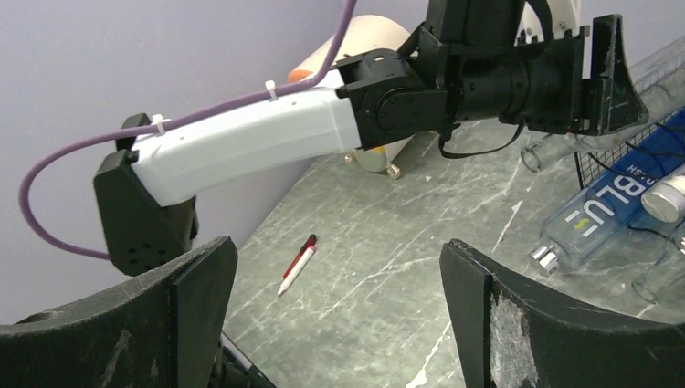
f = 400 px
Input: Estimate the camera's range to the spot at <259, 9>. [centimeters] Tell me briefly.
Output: I'd say 82.4 cm.
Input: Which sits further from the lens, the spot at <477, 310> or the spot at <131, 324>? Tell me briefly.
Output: Probably the spot at <477, 310>.
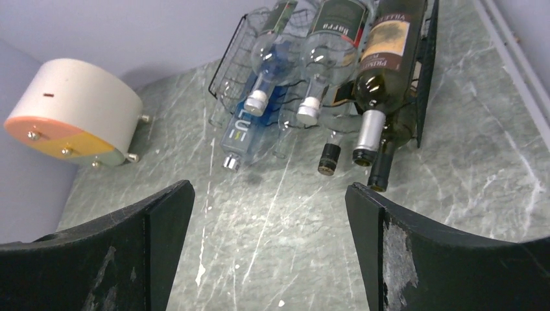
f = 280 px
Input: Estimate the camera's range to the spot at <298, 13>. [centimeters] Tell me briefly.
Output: I'd say 46.6 cm.
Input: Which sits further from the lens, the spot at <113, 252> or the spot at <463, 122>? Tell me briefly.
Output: Probably the spot at <463, 122>.
